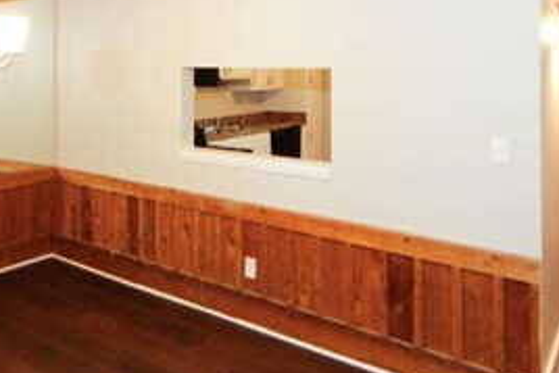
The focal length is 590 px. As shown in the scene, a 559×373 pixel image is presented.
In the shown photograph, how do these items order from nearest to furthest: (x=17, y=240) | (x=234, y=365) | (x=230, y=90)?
(x=234, y=365) < (x=17, y=240) < (x=230, y=90)

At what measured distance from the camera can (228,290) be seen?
4.04m

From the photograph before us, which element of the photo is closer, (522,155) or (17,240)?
(522,155)

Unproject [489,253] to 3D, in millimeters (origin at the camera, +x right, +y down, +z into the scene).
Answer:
(1050, 325, 2909)

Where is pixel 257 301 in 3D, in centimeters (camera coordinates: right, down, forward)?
(-13, 73, 389)

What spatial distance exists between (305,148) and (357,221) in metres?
3.87

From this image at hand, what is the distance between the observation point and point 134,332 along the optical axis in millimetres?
3850

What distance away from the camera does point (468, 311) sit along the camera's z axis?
301 cm

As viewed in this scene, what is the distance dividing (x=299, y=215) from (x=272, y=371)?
0.91 m

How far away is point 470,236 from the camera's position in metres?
2.97

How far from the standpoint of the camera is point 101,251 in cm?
487

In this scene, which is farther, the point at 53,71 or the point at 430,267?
the point at 53,71

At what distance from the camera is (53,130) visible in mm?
5140

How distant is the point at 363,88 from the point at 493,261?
115cm

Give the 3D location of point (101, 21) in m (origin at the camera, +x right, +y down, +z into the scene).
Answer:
(-1.41, -1.32, 4.62)

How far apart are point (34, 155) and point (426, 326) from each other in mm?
3653

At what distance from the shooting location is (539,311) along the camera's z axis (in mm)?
2795

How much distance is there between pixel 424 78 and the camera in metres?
3.01

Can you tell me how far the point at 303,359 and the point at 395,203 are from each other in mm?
1080

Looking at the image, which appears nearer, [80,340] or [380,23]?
[380,23]

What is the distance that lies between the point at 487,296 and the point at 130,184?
2.80 metres

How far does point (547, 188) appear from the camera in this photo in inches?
113

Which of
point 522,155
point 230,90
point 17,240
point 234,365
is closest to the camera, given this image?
point 522,155
